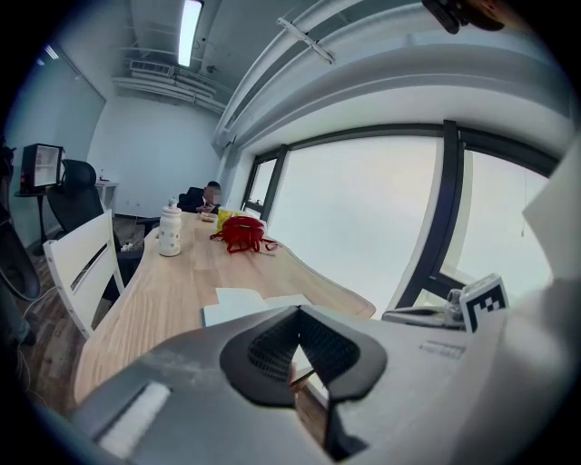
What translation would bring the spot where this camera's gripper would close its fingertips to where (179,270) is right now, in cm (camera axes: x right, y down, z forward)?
(-35.6, 5.3, 22.8)

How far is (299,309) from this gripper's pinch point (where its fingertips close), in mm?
13

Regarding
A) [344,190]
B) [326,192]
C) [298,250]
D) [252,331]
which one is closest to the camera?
[252,331]

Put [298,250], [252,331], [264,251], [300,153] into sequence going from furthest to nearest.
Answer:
[300,153] → [298,250] → [264,251] → [252,331]

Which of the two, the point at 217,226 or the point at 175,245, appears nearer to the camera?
the point at 175,245

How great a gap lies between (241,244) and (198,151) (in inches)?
121.20

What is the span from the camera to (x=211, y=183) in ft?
5.205

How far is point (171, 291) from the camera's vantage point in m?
0.250

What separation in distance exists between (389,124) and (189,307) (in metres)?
1.343

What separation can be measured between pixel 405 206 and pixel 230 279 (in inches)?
36.98

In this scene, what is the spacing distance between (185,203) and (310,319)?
1970mm

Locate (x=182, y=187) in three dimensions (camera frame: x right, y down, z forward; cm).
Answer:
(-238.5, -101.3, 234.9)

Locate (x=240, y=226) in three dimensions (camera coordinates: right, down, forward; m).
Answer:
(-0.245, -0.039, 0.594)

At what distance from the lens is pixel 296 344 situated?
9.4 cm

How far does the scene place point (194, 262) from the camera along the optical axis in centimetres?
40.4

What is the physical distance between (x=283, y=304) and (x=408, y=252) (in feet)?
2.374

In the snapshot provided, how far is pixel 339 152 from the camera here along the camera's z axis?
1060mm

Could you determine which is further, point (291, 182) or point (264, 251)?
point (291, 182)

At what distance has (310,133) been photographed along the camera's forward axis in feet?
3.774

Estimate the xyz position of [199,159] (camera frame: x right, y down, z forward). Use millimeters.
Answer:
(-2050, -1635, 2388)

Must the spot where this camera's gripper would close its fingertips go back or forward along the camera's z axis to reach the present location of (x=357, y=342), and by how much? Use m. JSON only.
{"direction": "back", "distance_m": 0.059}

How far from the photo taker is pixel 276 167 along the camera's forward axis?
1612 millimetres

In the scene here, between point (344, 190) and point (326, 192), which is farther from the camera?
point (326, 192)

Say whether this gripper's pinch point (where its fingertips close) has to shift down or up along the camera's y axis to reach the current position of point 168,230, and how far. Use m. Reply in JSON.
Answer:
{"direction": "up", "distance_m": 0.070}

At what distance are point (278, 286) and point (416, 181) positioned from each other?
0.924 metres

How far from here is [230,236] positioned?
613mm

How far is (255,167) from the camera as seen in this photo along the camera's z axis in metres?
2.229
